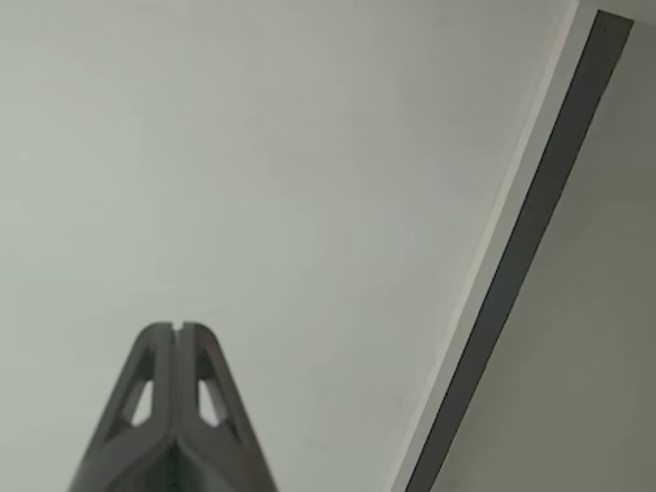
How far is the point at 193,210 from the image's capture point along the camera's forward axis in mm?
680

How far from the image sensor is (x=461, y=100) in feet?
2.327

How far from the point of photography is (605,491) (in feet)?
2.240

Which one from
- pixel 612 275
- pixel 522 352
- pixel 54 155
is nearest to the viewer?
pixel 54 155

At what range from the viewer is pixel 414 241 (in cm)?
77.1

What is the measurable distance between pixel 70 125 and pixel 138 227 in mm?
129

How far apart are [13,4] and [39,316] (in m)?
0.335

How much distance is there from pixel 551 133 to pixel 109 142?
458mm

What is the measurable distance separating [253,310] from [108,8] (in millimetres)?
365

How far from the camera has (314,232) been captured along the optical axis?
732mm

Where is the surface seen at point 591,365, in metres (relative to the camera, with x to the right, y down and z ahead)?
(0.267, 0.126, 0.723)

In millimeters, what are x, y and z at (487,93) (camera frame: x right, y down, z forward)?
(155, -154, 713)

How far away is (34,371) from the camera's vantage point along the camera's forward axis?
0.714m

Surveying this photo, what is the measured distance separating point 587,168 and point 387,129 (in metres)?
0.224

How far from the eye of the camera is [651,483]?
0.634 meters

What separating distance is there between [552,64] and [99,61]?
1.475 feet

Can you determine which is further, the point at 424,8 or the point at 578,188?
the point at 578,188

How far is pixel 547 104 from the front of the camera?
0.725 m

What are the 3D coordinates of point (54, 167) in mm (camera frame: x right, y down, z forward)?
(-279, -83, 617)

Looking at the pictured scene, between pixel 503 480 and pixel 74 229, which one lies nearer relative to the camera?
pixel 74 229

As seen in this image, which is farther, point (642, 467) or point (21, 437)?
point (21, 437)

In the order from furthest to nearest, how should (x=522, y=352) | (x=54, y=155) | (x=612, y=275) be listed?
(x=522, y=352) → (x=612, y=275) → (x=54, y=155)

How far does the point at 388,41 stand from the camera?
0.659 metres
